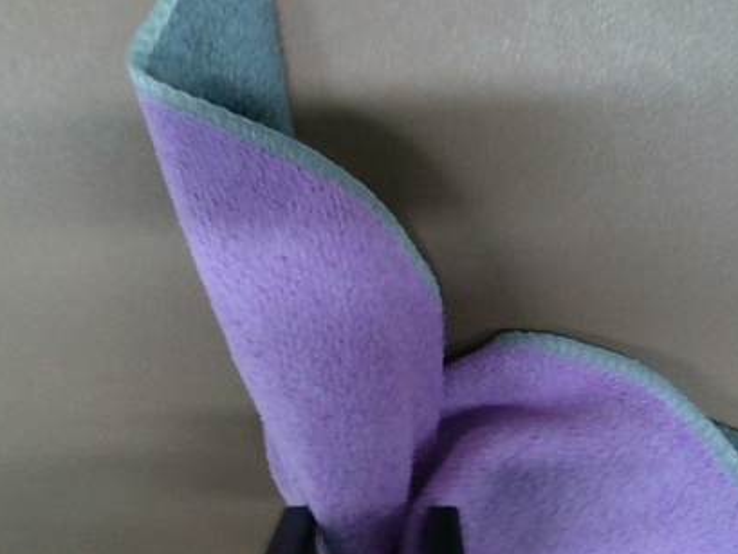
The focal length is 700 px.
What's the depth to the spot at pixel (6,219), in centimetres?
20.7cm
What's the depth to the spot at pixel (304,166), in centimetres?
14.7cm
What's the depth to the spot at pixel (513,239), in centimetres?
18.1cm
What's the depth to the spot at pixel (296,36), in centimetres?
17.9cm
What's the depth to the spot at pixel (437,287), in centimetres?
17.7cm
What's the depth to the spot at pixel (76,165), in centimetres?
19.9cm
